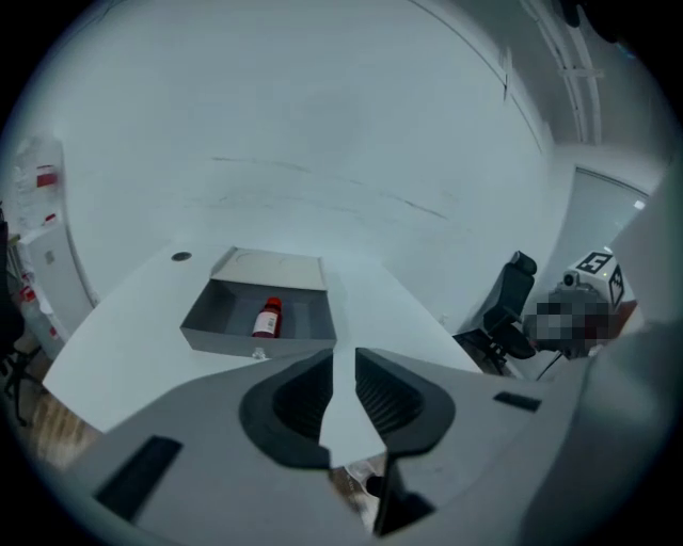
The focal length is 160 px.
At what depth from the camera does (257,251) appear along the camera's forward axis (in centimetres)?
36.3

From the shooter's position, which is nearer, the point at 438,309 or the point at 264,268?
the point at 264,268

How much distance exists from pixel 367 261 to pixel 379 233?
13.0 cm

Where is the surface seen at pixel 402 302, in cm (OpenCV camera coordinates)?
(18.5, 9.2, 47.3)

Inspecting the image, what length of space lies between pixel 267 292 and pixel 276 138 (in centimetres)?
44.3

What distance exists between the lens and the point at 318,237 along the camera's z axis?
56.2cm

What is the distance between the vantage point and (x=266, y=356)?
0.21 metres

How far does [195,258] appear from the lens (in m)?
0.38

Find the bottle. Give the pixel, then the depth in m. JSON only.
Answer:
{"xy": [267, 317], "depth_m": 0.242}

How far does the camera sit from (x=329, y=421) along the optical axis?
157 mm

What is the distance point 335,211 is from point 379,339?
42.4 cm

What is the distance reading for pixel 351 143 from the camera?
428mm

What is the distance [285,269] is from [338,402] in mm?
257

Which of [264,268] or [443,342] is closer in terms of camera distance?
[264,268]

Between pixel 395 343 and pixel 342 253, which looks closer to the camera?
pixel 395 343

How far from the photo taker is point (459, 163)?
537 millimetres

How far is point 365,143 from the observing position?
17.18 inches

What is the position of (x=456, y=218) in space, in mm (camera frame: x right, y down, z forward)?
(562, -271, 678)
